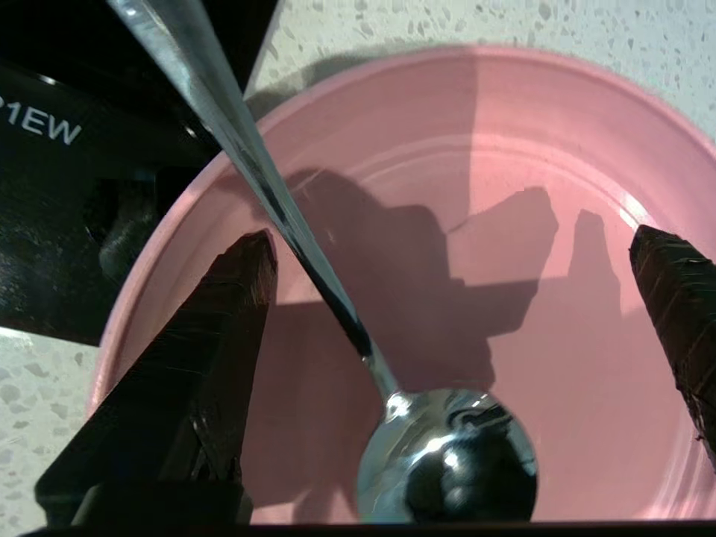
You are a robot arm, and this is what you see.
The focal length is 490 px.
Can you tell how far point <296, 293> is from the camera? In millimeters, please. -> ~138mm
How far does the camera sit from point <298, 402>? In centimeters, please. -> ~14.1cm
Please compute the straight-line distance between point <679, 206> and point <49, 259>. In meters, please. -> ~0.195m
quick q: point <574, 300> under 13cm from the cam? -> no
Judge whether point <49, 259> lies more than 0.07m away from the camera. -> yes
